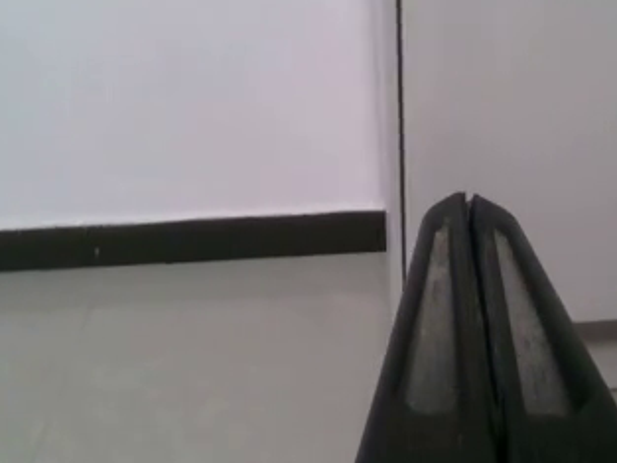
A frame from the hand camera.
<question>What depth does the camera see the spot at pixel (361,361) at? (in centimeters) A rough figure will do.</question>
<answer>Looks like 69 centimeters.</answer>
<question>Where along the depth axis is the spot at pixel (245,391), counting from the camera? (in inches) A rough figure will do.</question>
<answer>It's roughly 27 inches from the lens.</answer>
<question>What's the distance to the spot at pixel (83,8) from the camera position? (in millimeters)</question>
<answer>Its depth is about 630 millimeters.</answer>
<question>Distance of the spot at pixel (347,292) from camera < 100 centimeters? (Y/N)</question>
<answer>Y</answer>
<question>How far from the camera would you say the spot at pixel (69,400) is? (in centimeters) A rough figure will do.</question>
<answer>70 centimeters.</answer>
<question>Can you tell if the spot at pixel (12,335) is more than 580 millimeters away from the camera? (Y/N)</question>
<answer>Y</answer>
